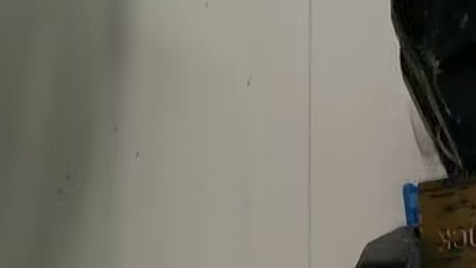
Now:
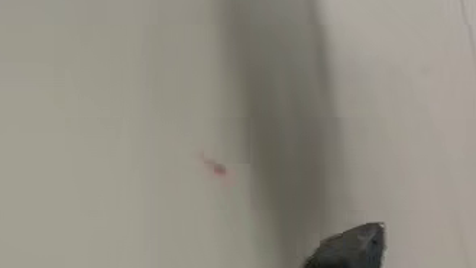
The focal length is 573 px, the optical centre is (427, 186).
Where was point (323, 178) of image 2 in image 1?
[72, 221]
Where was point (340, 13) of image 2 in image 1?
out of view
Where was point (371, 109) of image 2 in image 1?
[170, 130]
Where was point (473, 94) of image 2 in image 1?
[302, 130]
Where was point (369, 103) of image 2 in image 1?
[170, 122]
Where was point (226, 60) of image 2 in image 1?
out of view
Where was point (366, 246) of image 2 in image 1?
on the gripper
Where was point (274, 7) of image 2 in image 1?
out of view
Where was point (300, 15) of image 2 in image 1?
out of view
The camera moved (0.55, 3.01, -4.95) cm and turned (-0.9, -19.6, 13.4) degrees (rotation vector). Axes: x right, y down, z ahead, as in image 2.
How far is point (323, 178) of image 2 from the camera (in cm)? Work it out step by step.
Match in image 1: (72, 221)
Lens distortion: small
Corrected for the turn = (72, 221) rotated by (0.9, 19.6, -13.4) degrees = (316, 258)
Parallax in y = 258 - 178 = 80 px
Pixels from centre = 258 - 186 = 72 px
Depth = (focal length * move down - pixels from centre * move ahead) / parallax = (573 * 3.01 - 72 * (-4.95)) / 80 = (1724.73 - (-356.4)) / 80 = 2081.13 / 80 = 26.0 cm
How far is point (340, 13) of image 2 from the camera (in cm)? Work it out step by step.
Match in image 1: out of view, so can't triangulate
Depth: about 32.2 cm
